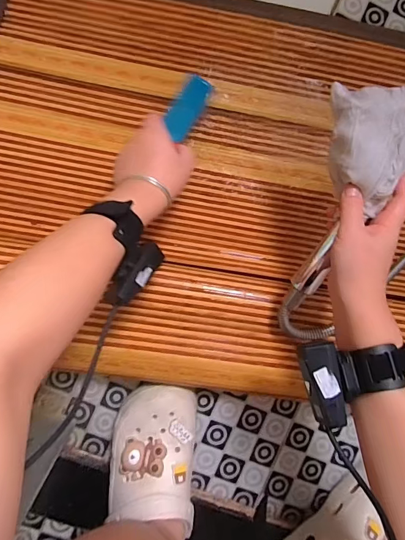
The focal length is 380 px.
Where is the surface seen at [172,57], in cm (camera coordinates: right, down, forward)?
(-4.0, -28.9, 48.1)

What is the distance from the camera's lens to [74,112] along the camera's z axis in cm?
50.2

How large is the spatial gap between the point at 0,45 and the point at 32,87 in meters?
0.06

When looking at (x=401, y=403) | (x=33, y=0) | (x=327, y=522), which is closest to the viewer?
(x=401, y=403)

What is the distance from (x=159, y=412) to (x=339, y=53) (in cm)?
53.1

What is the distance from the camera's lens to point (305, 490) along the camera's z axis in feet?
1.99

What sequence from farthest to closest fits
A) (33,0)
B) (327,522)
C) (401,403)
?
(327,522), (33,0), (401,403)

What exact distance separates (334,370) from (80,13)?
0.53 m

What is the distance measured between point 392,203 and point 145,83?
350mm

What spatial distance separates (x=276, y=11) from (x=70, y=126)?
0.32 metres

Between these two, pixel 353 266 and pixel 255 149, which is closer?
pixel 353 266

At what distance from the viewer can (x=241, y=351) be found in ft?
1.65

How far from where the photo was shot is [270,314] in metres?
0.49

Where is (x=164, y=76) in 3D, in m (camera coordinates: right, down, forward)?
(-0.050, -0.263, 0.484)

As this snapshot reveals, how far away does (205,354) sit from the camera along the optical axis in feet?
1.65

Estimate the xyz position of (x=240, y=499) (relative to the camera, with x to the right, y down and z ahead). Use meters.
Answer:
(0.061, 0.314, 0.608)

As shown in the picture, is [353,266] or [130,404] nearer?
[353,266]

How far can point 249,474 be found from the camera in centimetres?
60.2

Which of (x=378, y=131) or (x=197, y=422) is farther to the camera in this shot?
(x=197, y=422)

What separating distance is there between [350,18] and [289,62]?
0.12 m

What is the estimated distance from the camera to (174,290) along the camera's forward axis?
0.49 meters

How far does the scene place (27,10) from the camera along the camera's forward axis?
1.554ft

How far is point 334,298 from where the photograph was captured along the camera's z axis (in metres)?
0.37
